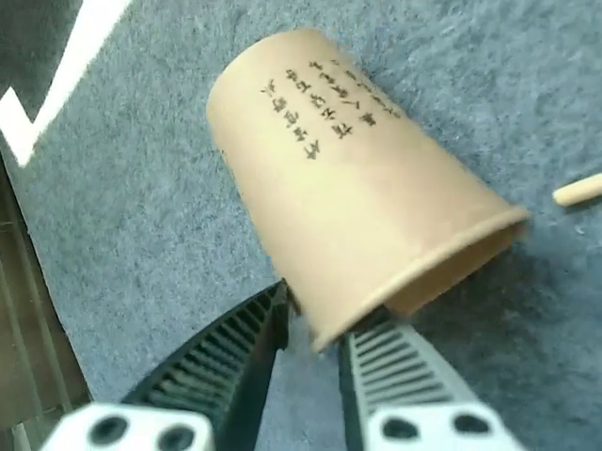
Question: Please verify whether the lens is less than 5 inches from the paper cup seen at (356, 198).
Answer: yes

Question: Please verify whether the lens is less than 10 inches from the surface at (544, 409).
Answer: yes

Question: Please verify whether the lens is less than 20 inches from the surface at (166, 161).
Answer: yes

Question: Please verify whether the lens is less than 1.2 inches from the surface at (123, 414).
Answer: no

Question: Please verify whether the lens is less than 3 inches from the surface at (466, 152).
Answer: no

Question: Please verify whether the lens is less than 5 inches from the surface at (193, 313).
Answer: no

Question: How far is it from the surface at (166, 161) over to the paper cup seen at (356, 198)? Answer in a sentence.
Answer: Between the surface at (166, 161) and the paper cup seen at (356, 198), the distance is 6.3 inches.

